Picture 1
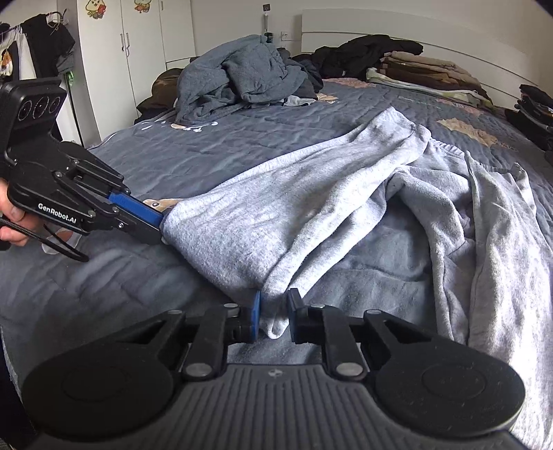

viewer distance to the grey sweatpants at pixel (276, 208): 0.20 meters
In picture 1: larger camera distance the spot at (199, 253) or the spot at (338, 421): the spot at (199, 253)
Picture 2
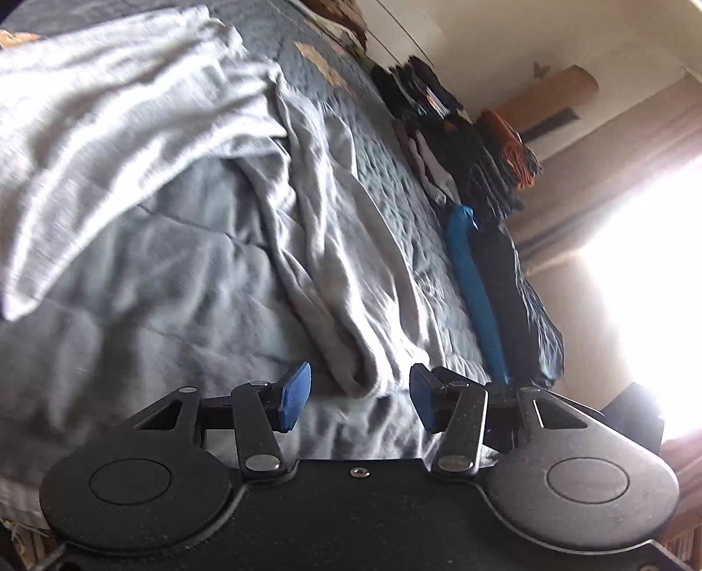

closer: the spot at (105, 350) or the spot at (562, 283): the spot at (105, 350)
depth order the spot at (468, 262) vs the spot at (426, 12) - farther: the spot at (426, 12)
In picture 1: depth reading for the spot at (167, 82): 1.10 meters
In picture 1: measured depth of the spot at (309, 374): 0.05 meters
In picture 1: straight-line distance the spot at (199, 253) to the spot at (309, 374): 0.13 meters
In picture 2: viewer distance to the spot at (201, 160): 0.23 meters
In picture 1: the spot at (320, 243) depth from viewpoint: 0.17 meters
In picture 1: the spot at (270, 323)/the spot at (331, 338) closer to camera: the spot at (331, 338)
